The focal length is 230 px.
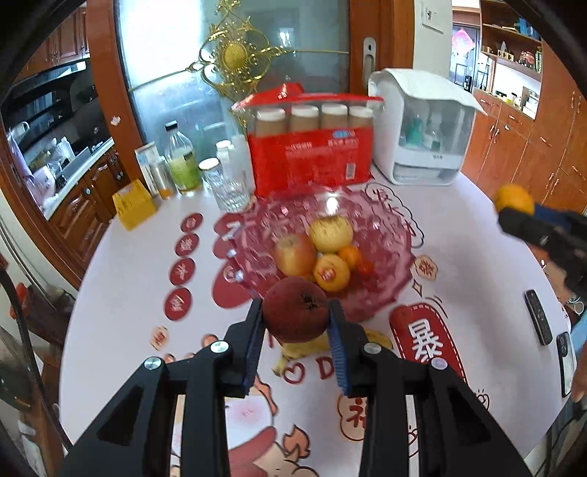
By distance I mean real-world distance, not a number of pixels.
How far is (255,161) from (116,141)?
0.45m

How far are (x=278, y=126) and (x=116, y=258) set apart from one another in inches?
18.30

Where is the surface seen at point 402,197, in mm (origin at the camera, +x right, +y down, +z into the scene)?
(269, -124, 495)

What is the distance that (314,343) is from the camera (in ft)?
0.86

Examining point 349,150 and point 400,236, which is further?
point 349,150

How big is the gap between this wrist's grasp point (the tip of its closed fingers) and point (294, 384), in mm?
186

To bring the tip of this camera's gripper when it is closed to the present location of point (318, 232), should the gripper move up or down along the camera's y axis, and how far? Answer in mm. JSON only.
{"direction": "up", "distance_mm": 60}

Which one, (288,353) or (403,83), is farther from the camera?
(403,83)

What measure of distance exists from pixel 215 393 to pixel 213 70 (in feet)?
2.08

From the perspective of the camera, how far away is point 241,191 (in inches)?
19.12

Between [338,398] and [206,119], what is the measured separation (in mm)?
674

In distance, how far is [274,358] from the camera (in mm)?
278

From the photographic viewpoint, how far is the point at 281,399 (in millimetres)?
241

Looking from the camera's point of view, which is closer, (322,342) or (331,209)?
(322,342)

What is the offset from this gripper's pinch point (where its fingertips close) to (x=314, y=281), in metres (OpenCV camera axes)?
(0.033, 0.013, 0.191)

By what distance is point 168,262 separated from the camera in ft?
1.30

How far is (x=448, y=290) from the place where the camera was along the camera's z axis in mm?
323

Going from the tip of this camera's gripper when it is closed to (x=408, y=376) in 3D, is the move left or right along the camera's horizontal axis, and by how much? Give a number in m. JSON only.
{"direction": "right", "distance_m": 0.042}

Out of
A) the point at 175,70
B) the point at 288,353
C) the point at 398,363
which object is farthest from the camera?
the point at 175,70

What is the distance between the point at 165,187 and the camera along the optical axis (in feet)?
1.72

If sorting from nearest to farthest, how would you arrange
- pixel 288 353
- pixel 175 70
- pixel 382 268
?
pixel 288 353, pixel 382 268, pixel 175 70

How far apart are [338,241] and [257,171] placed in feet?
0.77

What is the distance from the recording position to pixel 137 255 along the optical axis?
415mm

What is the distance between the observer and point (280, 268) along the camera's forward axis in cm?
33.2

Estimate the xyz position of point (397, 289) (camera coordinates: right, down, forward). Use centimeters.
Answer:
(13.3, 5.2, 26.1)

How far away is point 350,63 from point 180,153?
19.69 inches

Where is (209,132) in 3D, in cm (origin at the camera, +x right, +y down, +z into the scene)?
(-22.7, -31.8, 53.1)
